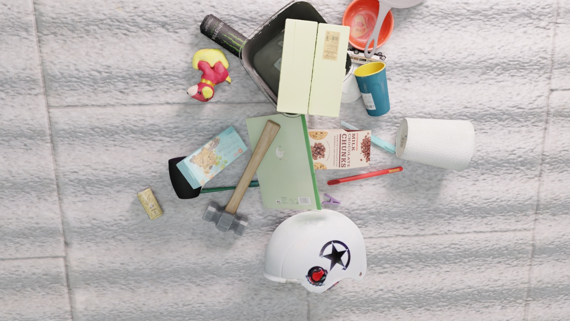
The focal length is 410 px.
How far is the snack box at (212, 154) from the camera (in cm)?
101.3
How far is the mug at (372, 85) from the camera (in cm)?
103.4
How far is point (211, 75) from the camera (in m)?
0.987
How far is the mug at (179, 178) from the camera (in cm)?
105.6
